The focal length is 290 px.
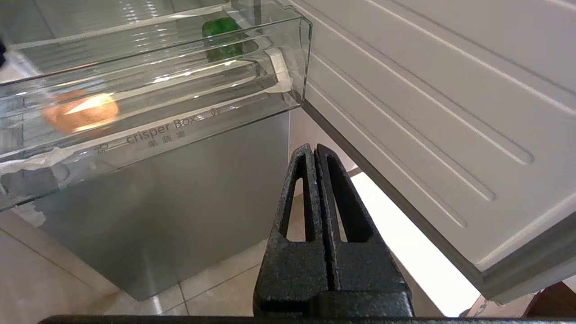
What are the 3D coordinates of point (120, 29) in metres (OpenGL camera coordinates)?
(-0.335, 0.266, -0.565)

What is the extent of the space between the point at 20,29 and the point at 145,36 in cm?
20.2

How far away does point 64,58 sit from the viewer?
0.525m

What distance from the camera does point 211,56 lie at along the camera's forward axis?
15.77 inches

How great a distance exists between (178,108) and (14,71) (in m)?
0.319

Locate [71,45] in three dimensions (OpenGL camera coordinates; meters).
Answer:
(-0.410, 0.222, -0.534)

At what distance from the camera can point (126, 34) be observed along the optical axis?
1.856ft

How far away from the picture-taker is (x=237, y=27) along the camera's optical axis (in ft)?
1.717

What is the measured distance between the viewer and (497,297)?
32.2cm

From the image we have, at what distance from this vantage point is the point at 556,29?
186mm

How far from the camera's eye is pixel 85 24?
554mm

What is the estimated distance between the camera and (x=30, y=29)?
0.517 metres
